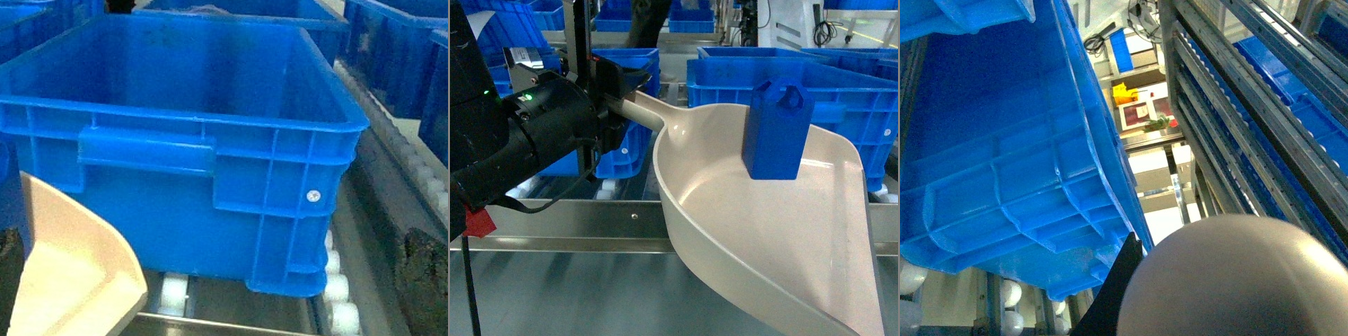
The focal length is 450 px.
Estimate the sideways and vertical offset of the white rollers seen at (338, 298) from the gripper's line of sight. Give it in centimetres.
Answer: right 14.5, down 24.9
What is the remaining forward travel for the fingers to reach the white rollers seen at (338, 298)? Give it in centimetres. Leave out the unit.
Answer: 20.3
